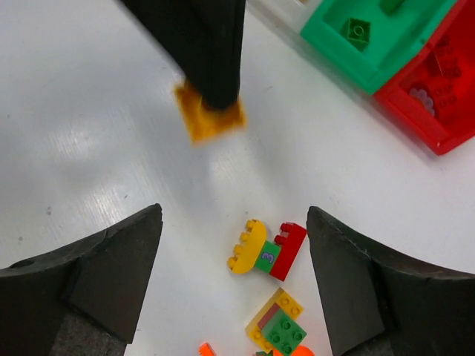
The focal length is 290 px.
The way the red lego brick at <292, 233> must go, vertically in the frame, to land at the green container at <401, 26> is up.
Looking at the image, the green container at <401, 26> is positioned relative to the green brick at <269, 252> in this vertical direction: up.
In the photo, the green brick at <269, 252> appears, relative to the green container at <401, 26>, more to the left.
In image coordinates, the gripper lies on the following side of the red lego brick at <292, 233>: left.
